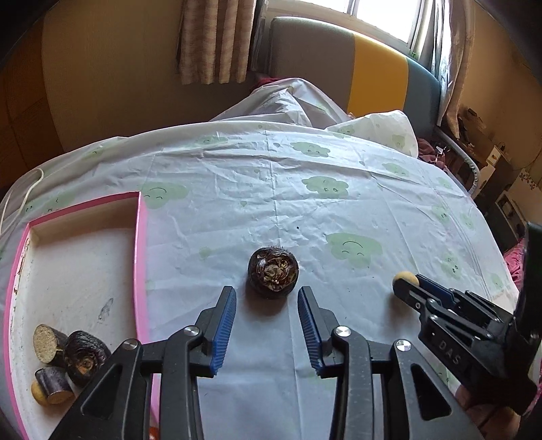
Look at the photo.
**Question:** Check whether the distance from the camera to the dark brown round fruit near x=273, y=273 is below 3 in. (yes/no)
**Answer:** no

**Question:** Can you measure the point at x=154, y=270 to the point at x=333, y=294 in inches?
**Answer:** roughly 6.4 in

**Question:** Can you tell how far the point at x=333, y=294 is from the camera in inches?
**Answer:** roughly 7.0 in

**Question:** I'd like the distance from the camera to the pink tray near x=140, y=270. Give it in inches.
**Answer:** roughly 5.7 in

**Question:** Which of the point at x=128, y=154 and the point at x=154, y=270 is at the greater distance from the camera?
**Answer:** the point at x=128, y=154

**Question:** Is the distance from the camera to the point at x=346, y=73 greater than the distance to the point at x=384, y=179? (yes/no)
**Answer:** yes

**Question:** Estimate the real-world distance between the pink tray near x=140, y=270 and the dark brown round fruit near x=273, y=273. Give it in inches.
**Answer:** roughly 4.3 in

